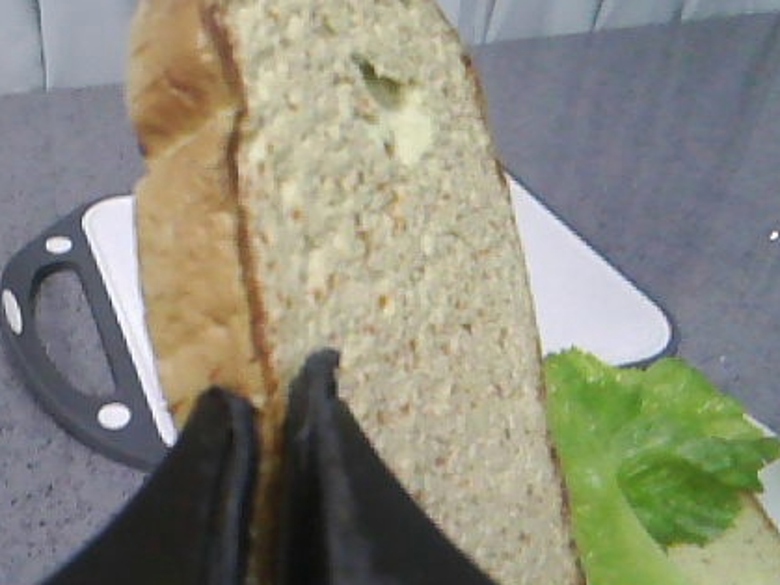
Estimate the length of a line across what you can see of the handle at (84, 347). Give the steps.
Real span: about 6.0 cm
Edge pixels: (15, 370), (123, 335)
Span in pixels = sqrt((123 - 15)^2 + (370 - 335)^2) = 114 px
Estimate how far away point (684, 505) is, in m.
0.381
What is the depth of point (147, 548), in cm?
8.0
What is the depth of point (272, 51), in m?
0.131
